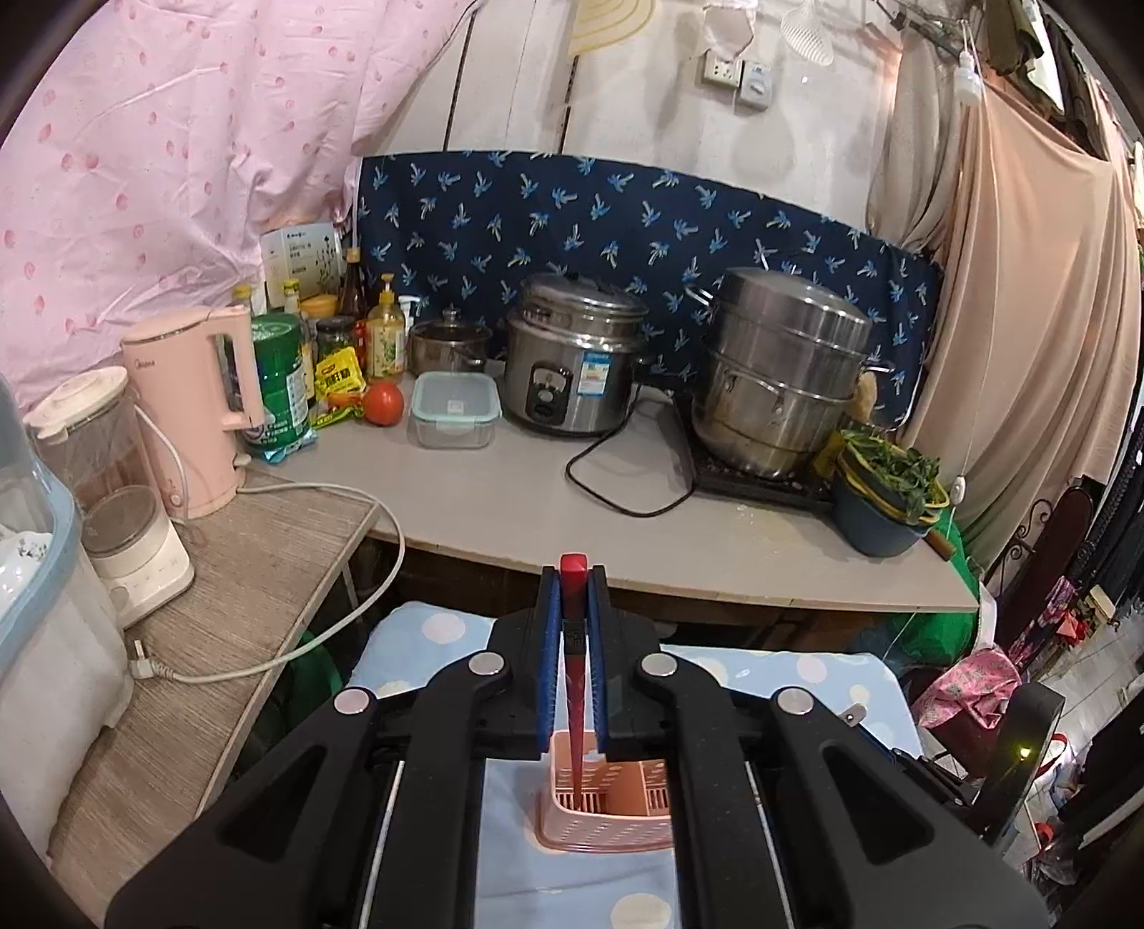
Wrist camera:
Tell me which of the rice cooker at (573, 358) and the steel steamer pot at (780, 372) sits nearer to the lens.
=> The steel steamer pot.
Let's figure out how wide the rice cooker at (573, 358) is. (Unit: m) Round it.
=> 0.23 m.
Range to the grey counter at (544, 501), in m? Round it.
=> 0.63 m.
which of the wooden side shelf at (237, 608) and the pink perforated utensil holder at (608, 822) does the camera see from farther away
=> The wooden side shelf.
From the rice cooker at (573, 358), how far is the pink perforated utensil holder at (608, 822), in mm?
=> 631 mm.
